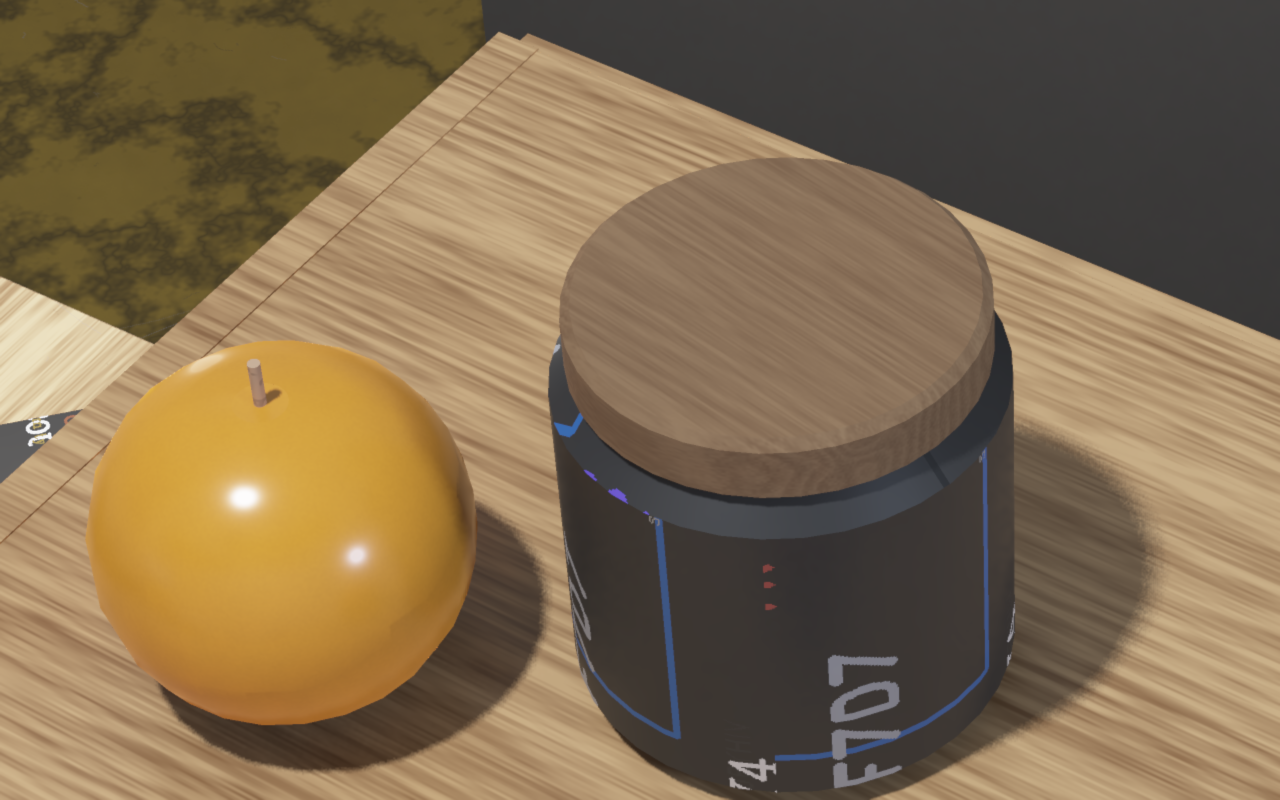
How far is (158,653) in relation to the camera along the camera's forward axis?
81.1 cm

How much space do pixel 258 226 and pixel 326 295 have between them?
1805 mm

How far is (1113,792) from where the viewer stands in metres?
0.817

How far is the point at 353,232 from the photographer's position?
0.946m

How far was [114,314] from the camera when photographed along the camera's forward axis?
267.6 centimetres

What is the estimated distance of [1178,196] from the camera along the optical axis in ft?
5.923

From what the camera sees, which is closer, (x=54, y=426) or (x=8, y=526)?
(x=8, y=526)

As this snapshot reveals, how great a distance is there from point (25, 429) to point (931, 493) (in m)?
0.841

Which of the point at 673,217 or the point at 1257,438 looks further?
the point at 1257,438

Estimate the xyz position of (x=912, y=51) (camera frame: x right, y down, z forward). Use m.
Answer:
(0.117, -0.149, 1.844)

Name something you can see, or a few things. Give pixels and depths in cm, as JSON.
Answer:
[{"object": "jar", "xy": [786, 473], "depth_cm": 76.0}]

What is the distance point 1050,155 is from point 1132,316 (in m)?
0.931

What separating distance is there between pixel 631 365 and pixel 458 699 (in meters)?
0.103

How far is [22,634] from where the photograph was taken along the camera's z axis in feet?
2.837

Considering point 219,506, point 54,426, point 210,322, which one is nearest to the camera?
point 219,506

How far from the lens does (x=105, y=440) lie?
2.962 feet

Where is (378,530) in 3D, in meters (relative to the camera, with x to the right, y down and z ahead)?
(-0.049, 0.024, 0.801)

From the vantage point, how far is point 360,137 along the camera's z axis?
278.3 centimetres
